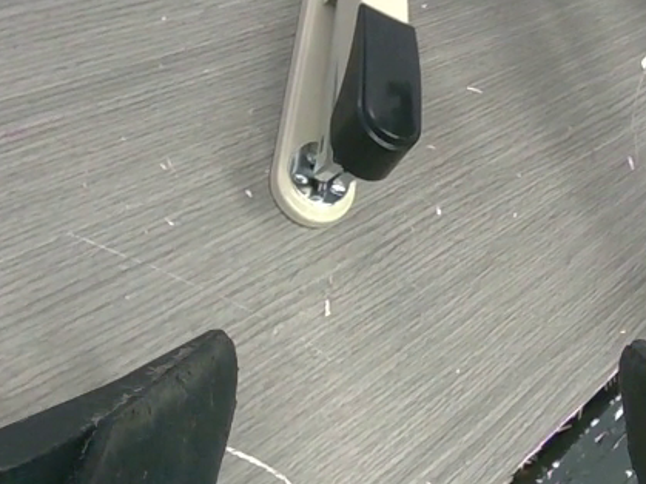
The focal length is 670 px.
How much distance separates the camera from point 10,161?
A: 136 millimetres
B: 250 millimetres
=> B
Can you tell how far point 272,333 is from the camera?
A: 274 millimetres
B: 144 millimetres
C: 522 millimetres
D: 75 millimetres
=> A
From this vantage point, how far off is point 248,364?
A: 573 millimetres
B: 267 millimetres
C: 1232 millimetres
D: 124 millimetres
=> B
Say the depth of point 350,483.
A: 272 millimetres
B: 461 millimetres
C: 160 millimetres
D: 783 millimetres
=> A
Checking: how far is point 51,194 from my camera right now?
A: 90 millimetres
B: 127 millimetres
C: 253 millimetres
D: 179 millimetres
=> C
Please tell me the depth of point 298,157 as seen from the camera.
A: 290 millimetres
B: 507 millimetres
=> A
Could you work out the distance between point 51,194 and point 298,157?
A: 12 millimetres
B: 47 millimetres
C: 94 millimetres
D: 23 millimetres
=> C
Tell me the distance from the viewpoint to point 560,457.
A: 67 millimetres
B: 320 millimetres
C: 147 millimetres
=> B
